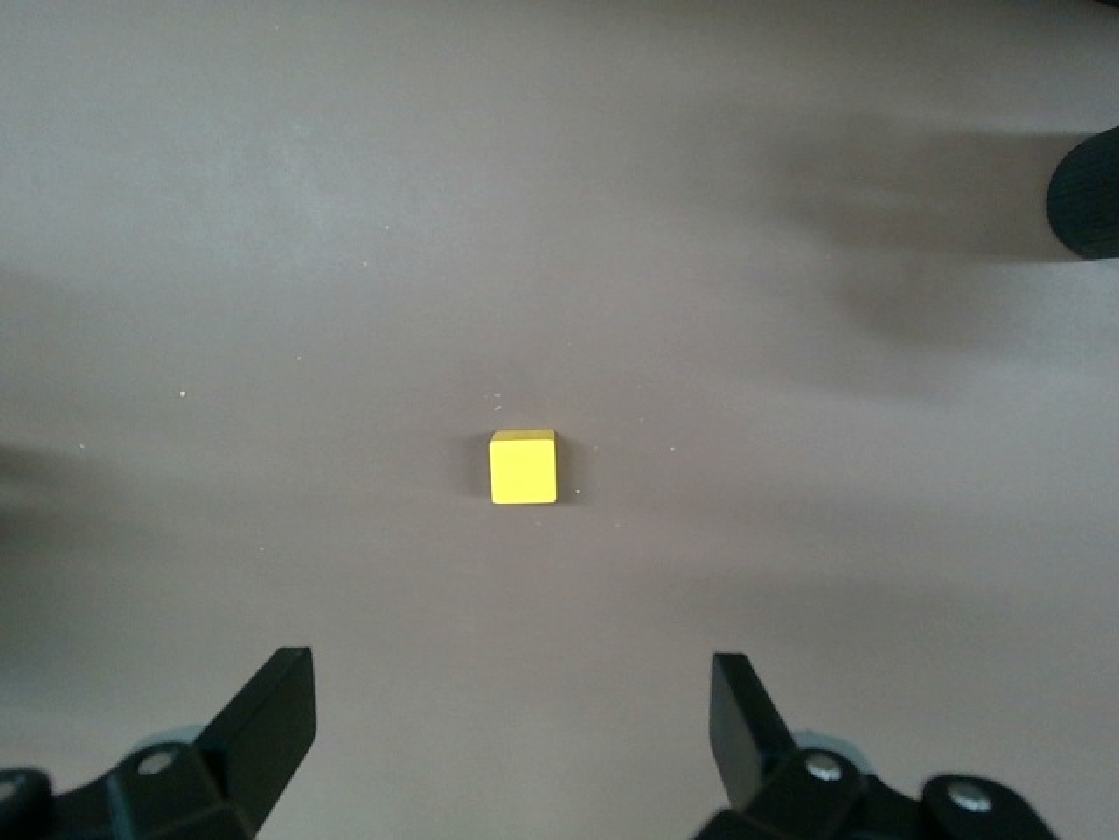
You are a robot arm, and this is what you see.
Is the yellow block's width bigger than 30 mm? (yes/no)
=> yes
Depth to the yellow block, please. (in millimeters) Just the number.
=> 514
